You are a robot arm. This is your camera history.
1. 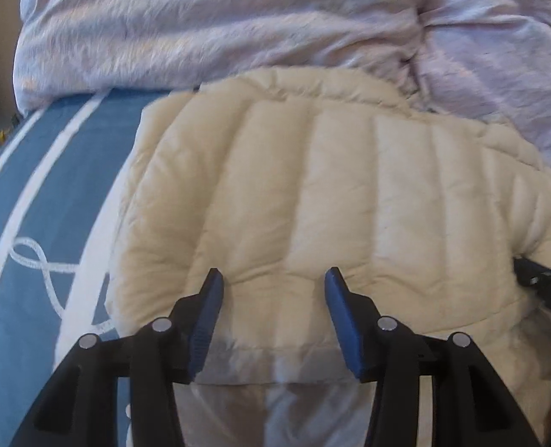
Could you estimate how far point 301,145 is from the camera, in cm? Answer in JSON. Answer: {"answer_cm": 15.6}
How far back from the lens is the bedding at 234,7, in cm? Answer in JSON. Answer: {"answer_cm": 20.3}
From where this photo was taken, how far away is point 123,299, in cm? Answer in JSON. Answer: {"answer_cm": 10.2}
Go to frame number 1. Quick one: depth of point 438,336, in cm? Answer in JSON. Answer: {"answer_cm": 10.3}
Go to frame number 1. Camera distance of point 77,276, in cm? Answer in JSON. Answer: {"answer_cm": 14.8}
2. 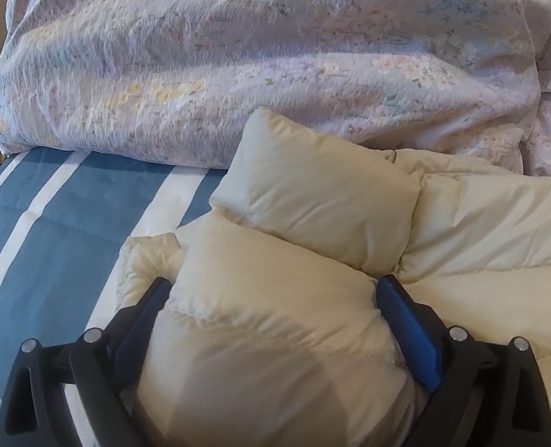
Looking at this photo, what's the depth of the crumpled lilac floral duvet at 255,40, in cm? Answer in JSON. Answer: {"answer_cm": 12.5}
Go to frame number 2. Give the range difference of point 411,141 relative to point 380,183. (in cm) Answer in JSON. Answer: {"answer_cm": 3.7}
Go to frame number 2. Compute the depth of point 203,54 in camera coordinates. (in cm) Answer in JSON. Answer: {"answer_cm": 13.3}
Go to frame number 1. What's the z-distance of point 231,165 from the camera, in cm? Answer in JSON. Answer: {"answer_cm": 14.4}
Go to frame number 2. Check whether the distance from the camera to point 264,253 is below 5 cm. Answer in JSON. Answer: {"answer": false}
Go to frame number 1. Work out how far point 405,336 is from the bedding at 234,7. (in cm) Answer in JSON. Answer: {"answer_cm": 30.7}
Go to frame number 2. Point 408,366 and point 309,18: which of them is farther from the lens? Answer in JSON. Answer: {"answer": "point 309,18"}
